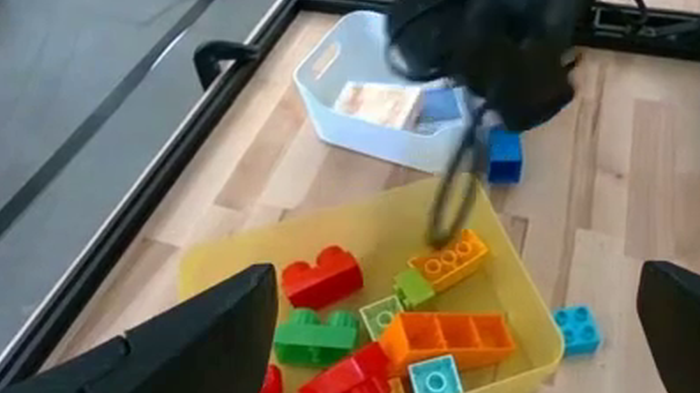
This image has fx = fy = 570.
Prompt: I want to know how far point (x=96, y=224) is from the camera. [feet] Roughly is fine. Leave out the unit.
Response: 6

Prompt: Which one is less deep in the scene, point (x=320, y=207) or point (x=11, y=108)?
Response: point (x=320, y=207)

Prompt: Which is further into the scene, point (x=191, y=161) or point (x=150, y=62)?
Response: point (x=150, y=62)

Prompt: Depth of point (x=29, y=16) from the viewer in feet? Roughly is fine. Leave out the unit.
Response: 9

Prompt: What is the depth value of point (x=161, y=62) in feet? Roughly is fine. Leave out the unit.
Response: 8

